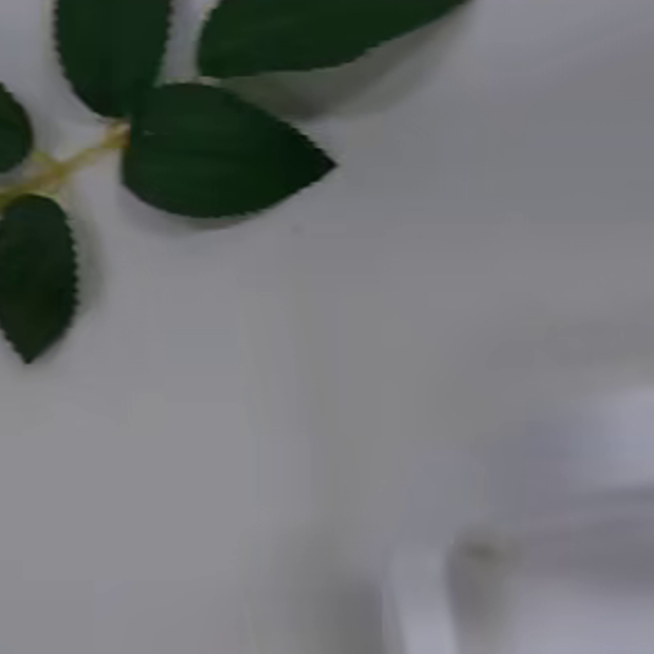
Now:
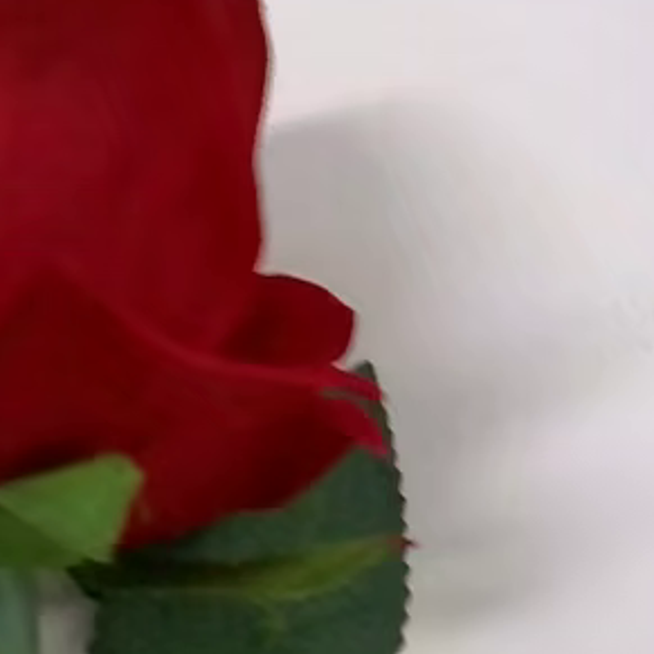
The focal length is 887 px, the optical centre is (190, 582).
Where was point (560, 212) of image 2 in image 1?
out of view
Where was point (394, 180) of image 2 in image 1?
out of view
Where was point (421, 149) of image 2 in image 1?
out of view
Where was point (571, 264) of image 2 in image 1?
out of view
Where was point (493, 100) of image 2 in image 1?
out of view
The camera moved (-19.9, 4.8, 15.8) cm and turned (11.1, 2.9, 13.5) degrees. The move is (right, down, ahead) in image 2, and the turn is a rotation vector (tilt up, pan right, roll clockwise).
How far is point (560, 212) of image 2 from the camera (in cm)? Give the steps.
In image 1: out of view, so can't triangulate
Estimated depth ≈ 12.0 cm
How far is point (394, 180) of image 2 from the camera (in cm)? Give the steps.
In image 1: out of view, so can't triangulate
Estimated depth ≈ 12.3 cm
